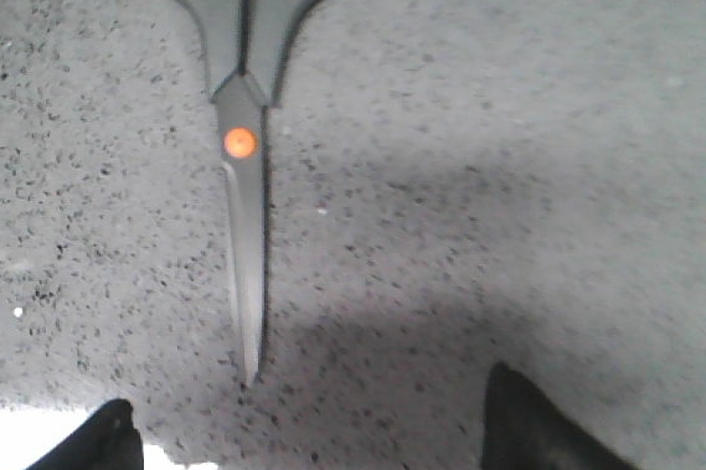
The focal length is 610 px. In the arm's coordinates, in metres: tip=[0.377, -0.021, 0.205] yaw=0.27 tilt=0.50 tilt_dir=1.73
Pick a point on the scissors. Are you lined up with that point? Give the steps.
Scissors: at (247, 25)
Going straight down, the gripper lands at: (303, 402)
Gap right in the image ≈ -0.017 m
Gap up in the image ≈ 0.130 m
Image right, in the arm's axes = (cos(yaw), sin(yaw)) = (cos(0.27), sin(0.27)) = (0.964, 0.267)
Image up, in the arm's axes = (-sin(yaw), cos(yaw)) = (-0.267, 0.964)
Move = gap right * image right + gap up * image up = -0.017 * (0.964, 0.267) + 0.130 * (-0.267, 0.964) = (-0.051, 0.121) m
New position = tip + move = (0.377, -0.021) + (-0.051, 0.121) = (0.326, 0.100) m
Length of the move = sqrt((-0.051)^2 + 0.121^2) = 0.131 m
Lined up (within 0.02 m)? 0.131 >= 0.02, so no
